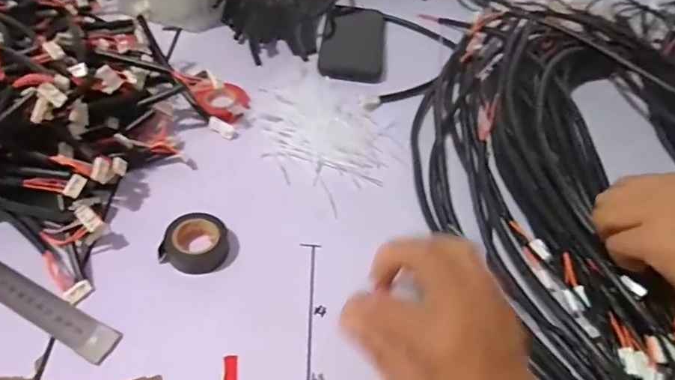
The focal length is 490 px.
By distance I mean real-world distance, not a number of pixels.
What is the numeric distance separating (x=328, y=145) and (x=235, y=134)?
0.316 ft

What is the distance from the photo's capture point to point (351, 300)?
0.299m

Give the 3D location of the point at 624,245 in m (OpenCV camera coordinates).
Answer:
(0.199, 0.039, 0.360)

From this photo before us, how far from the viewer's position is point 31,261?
0.363m

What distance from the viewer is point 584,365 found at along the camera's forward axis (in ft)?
1.155

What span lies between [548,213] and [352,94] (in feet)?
0.787

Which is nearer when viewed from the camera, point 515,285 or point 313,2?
point 515,285

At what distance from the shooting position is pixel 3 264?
1.222ft

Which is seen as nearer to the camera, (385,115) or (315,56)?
(385,115)

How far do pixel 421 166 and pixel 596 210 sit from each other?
161 mm

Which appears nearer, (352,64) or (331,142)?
(331,142)

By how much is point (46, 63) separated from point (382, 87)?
348 millimetres

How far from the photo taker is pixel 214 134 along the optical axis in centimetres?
50.0

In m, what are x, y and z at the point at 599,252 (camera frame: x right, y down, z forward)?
(0.203, 0.049, 0.401)

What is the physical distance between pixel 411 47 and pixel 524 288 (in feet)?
1.196

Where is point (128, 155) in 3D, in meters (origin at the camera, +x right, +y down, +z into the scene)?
(-0.196, -0.033, 0.443)

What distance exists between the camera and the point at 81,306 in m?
0.348

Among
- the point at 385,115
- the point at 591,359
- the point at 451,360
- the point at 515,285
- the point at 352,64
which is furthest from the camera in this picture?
the point at 352,64

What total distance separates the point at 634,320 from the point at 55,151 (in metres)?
0.464

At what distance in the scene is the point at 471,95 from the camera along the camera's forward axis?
56.7cm

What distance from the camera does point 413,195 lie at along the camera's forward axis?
0.470m

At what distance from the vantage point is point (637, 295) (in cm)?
37.8

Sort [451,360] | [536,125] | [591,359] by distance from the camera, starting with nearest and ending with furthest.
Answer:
[451,360], [591,359], [536,125]
